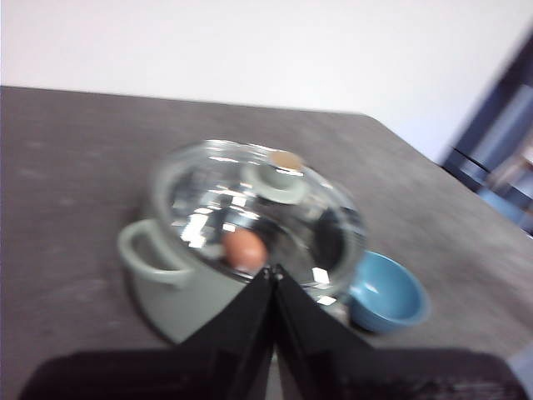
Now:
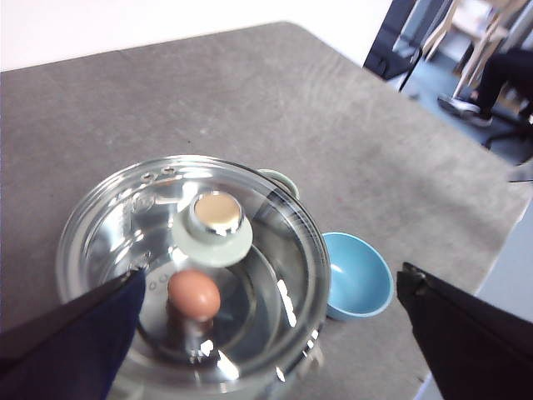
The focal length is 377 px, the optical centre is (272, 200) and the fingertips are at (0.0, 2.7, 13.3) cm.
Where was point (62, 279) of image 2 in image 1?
[154, 183]
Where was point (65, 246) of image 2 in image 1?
[162, 165]
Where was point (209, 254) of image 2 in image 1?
[270, 192]
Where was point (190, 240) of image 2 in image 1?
[259, 181]
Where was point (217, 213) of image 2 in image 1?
[285, 162]
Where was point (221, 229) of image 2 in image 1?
[286, 172]
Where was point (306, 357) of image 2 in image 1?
[333, 305]
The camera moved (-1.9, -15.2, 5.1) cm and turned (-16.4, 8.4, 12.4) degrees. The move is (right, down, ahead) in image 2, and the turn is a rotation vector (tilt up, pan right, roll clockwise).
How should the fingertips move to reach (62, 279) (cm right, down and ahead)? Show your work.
Match in image 1: (154, 183)
Lens distortion: small
Without the rotation = (154, 183) rotated by (16.4, -8.4, -12.4) degrees = (69, 102)
Parallax in y = 102 - 279 = -177 px
Pixels from centre = 102 - 200 = -98 px
Depth = (focal length × move down - pixels from centre × move ahead) / parallax = (377 × (-15.2) - (-98) × 5.1) / (-177) = (-5730.4 - (-499.8)) / (-177) = -5230.6 / (-177) = 29.6 cm
Right of the camera ≈ -16.4 cm
Down from the camera ≈ 6.1 cm
Offset = (right, down, depth) - fingertips = (-16.4, 6.1, 29.6) - (0.0, 2.7, 13.3) = (-16.4, 3.4, 16.3) cm
Between the fingers? no
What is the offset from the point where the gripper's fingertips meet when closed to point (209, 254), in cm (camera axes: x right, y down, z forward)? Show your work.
Match in image 1: (270, 192)
Lens distortion: small
Without the rotation = (270, 192) rotated by (16.4, -8.4, -12.4) degrees = (199, 87)
Parallax in y = 87 - 254 = -167 px
Pixels from centre = 87 - 200 = -113 px
Depth = (focal length × move down - pixels from centre × move ahead) / parallax = (377 × (-15.2) - (-113) × 5.1) / (-167) = (-5730.4 - (-576.3)) / (-167) = -5154.1 / (-167) = 30.9 cm
Right of the camera = (x - centre x) × depth / focal length = (209 - 272) × 30.9 / 377 = -5.2 cm
Down from the camera = (y - centre y) × depth / focal length = (254 - 200) × 30.9 / 377 = 4.4 cm
Offset = (right, down, depth) - fingertips = (-5.2, 4.4, 30.9) - (0.0, 2.7, 13.3) = (-5.2, 1.7, 17.6) cm
Between the fingers? no
